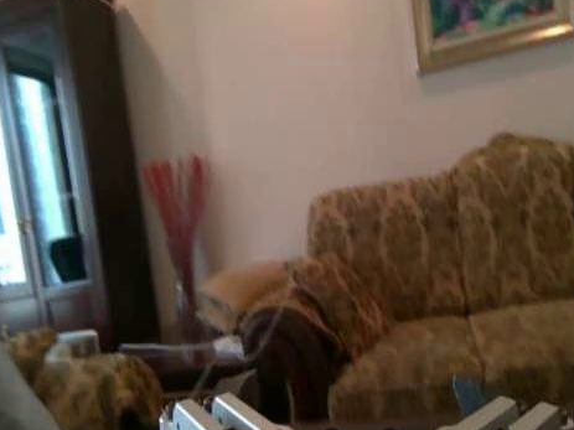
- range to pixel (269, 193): 2.5 m
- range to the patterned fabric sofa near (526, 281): 1.7 m
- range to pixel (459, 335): 1.5 m
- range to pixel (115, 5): 2.8 m
